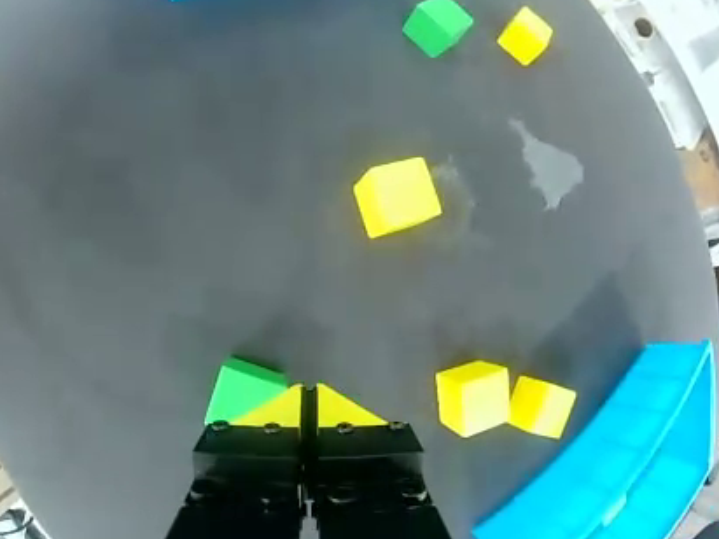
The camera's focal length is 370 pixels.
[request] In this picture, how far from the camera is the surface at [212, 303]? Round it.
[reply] about 17 centimetres
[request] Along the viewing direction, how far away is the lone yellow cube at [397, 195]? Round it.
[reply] about 17 centimetres
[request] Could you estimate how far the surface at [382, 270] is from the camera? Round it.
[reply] about 19 centimetres
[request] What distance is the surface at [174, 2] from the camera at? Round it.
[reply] about 18 centimetres
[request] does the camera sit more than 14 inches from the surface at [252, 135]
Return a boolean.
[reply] false
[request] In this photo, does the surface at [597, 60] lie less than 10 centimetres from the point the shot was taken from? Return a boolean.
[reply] false
